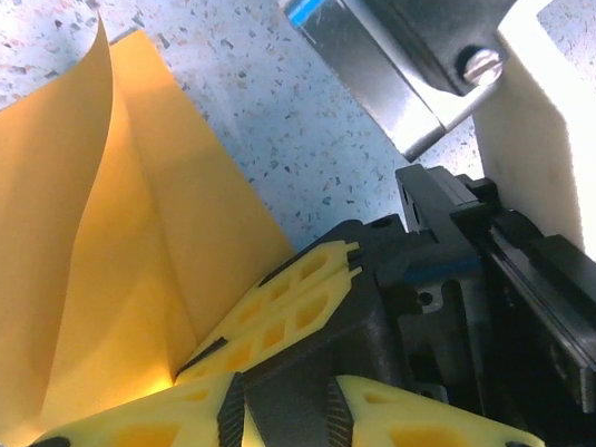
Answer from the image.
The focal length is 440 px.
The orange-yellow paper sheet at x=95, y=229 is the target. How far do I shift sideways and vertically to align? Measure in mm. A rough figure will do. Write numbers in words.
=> Left fifty-three millimetres / up twenty millimetres.
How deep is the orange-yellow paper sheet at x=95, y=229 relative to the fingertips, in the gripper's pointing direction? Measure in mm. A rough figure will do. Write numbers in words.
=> Thirty-eight millimetres.
